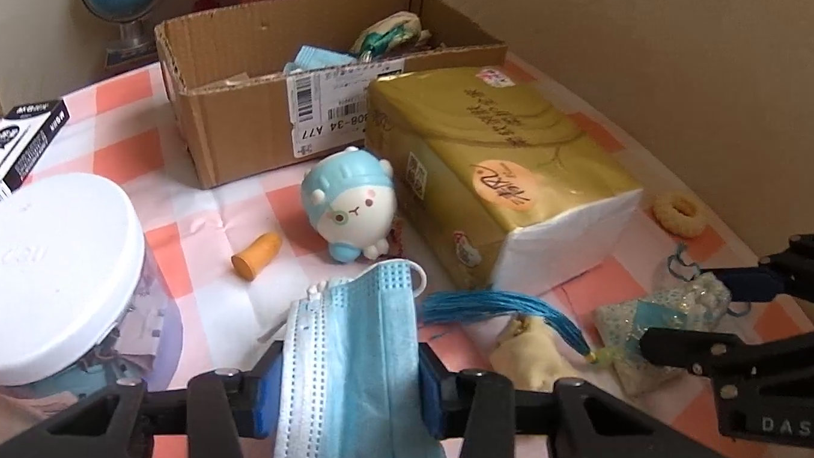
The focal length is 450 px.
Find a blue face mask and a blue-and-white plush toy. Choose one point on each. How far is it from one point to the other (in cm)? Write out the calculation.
Blue face mask: at (348, 418), depth ≈ 12.3 cm
Blue-and-white plush toy: at (348, 196), depth ≈ 20.7 cm
Difference in the image plane ≈ 7.3 cm
Depth difference = 20.7 − 12.3 = 8.4 cm
Distance = √(difference in the image plane² + depth difference²) = √(7.3² + 8.4²) = 11.1 cm
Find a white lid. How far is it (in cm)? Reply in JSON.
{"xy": [44, 274], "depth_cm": 13.4}
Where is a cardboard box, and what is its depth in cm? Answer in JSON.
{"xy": [241, 128], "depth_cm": 24.2}
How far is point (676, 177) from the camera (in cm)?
29.4
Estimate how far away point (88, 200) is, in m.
0.159
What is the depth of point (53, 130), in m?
0.315
